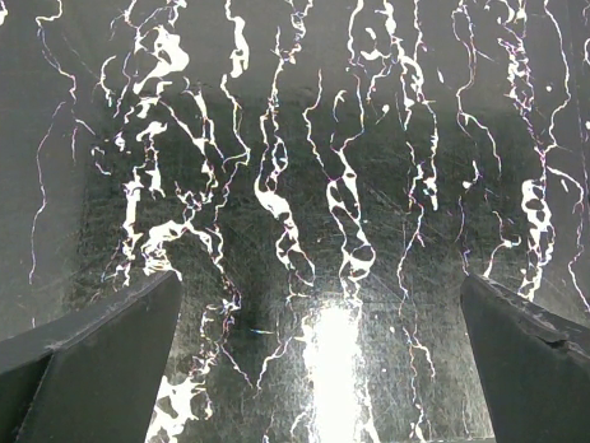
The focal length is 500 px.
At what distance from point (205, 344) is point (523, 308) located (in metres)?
0.269

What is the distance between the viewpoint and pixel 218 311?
35.2 cm

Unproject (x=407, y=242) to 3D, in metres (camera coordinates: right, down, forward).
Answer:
(0.087, 0.016, 0.378)

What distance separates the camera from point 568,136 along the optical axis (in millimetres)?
416

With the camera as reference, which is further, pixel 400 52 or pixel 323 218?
pixel 400 52

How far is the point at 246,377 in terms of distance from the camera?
1.131ft

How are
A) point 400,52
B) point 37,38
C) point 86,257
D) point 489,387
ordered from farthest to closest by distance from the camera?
point 400,52, point 37,38, point 86,257, point 489,387

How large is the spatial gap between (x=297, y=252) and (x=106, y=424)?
26.6 cm

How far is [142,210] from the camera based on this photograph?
359 millimetres

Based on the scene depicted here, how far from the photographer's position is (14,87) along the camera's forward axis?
0.366m

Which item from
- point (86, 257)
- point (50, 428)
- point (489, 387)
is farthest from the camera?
point (86, 257)

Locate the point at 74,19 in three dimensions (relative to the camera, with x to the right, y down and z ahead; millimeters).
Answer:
(-165, -151, 382)

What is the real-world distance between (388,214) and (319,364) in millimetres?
124

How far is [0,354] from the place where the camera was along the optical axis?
88 millimetres

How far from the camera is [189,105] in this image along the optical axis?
14.93 inches

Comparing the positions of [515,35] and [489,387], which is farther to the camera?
[515,35]

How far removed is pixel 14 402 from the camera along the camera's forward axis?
7.6 centimetres

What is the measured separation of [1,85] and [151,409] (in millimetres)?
323

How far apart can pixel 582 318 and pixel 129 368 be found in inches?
15.10

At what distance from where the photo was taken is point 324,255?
36.9cm

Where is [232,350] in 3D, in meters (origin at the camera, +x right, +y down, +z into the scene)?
(-0.043, 0.090, 0.347)

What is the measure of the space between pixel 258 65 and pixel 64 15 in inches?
5.80

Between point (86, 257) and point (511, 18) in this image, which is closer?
point (86, 257)
